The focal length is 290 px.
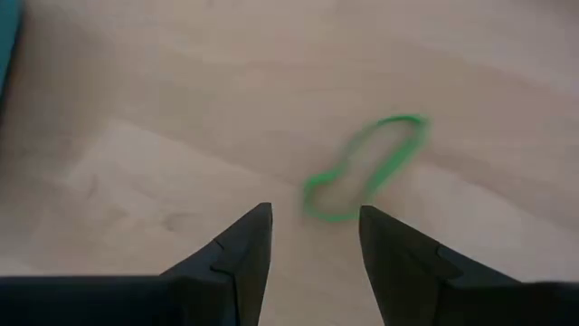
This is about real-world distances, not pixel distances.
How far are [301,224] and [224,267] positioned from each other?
9.7 cm

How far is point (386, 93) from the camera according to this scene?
157 millimetres

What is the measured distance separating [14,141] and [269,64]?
153 mm

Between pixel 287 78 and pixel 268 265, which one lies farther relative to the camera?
pixel 287 78

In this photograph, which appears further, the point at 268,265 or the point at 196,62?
the point at 196,62

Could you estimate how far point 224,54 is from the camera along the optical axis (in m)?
0.163

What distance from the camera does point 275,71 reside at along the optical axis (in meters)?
0.161

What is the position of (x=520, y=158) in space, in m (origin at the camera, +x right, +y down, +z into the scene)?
(0.119, -0.004, 0.150)

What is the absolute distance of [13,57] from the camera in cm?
16.9

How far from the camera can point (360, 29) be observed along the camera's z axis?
0.160m

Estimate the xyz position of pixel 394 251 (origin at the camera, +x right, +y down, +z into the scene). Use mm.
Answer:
(28, 23, 77)

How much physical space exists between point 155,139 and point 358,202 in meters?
0.116

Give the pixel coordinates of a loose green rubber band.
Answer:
(362, 168)

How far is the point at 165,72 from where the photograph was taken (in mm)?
164

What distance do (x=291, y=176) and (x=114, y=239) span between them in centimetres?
10.3

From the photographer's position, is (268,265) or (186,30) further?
(186,30)

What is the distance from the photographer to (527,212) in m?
0.148

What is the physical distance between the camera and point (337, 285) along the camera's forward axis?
0.151m
